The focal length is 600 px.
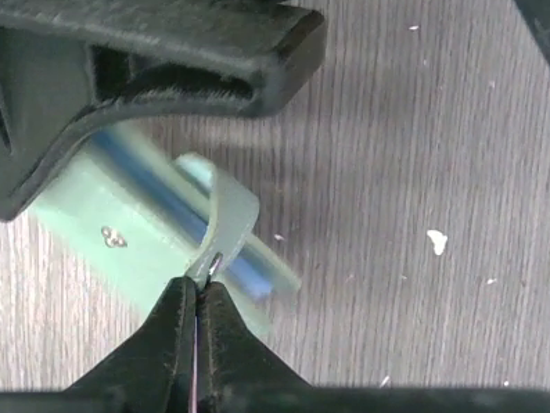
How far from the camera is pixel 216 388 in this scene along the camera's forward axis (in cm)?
7.9

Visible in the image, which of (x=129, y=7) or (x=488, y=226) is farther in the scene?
(x=488, y=226)

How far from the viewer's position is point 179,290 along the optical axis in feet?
0.432

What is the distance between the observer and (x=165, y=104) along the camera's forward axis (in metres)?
0.101

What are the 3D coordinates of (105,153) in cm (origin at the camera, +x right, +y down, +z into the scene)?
(-4.6, -1.4, 16.0)

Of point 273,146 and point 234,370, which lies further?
point 273,146

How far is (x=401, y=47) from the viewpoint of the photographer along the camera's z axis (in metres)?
0.235

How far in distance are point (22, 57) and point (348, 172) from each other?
5.72 inches

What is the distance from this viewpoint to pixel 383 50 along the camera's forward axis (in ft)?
0.771

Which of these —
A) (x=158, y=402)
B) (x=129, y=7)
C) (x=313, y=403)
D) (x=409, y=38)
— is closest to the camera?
(x=313, y=403)

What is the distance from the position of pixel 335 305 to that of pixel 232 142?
0.079 m

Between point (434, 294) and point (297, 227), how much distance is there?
0.062 meters

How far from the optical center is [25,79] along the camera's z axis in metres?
0.128

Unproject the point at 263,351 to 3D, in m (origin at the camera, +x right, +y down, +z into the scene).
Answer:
(-0.002, 0.023, 0.096)

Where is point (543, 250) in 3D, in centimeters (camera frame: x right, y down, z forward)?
(10.5, 1.7, 24.9)

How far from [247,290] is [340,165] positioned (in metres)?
0.077

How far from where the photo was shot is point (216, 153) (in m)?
0.239

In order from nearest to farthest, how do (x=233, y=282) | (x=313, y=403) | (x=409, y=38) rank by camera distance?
(x=313, y=403), (x=233, y=282), (x=409, y=38)

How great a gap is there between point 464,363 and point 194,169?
5.85 inches

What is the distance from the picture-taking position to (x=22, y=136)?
0.458 ft

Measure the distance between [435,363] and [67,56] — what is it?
19.9 centimetres

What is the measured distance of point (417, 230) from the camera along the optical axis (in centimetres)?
24.6

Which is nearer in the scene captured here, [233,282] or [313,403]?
[313,403]
